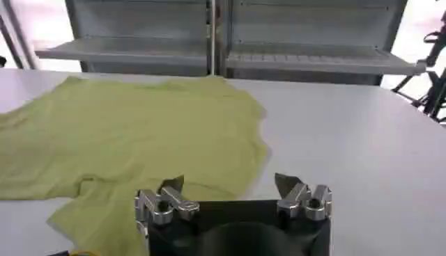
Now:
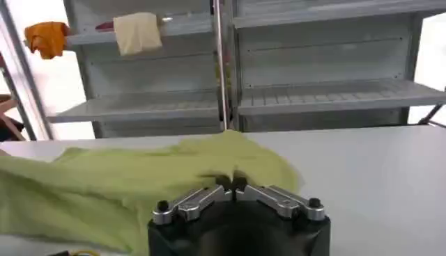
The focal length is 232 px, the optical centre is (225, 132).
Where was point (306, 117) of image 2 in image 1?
[289, 77]
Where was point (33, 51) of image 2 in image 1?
out of view
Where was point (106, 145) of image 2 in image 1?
[101, 77]
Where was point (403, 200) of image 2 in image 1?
[334, 132]
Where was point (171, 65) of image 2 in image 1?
[163, 11]
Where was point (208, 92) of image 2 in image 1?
[197, 42]
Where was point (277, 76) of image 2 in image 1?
[266, 34]
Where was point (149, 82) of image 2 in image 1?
[140, 26]
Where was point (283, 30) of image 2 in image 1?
out of view
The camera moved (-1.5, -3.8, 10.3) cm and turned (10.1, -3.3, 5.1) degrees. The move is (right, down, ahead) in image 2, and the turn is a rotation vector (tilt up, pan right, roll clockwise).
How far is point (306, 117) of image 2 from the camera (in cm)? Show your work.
In image 1: (289, 77)
Lens distortion: small
With the camera's turn undone = (289, 77) rotated by (-10.1, 3.3, -5.1) degrees = (298, 112)
Shift in x = 298 - 306 = -8 px, too small to triangulate
Depth ≈ 137.4 cm
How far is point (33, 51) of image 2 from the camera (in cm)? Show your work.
In image 1: out of view, so can't triangulate
Depth ≈ 104.7 cm
